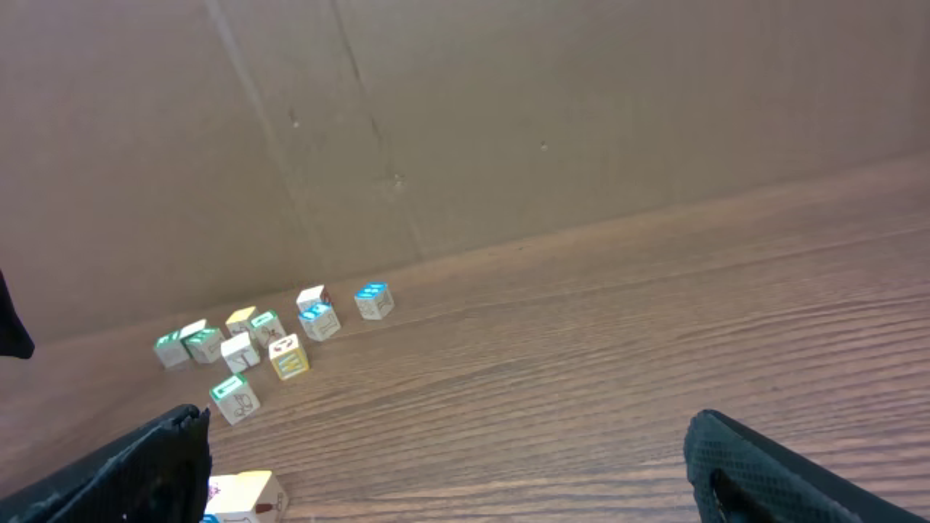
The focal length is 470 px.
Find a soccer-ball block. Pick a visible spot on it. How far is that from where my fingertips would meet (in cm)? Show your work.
Where the fingertips would meet: at (459, 432), depth: about 9.5 cm
Soccer-ball block: at (372, 298), depth: about 52.6 cm
Ahead = object depth - fingertip depth = 52.6 - 9.5 = 43.1 cm
Right of the fingertips: about -9.8 cm
Down from the fingertips: about 0.9 cm
Straight-line distance = sqrt(ahead^2 + right^2 + down^2) = sqrt(43.1^2 + (-9.8)^2 + 0.9^2) = 44.2 cm
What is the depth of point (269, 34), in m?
0.55
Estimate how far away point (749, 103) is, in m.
0.53
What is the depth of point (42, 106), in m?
0.63
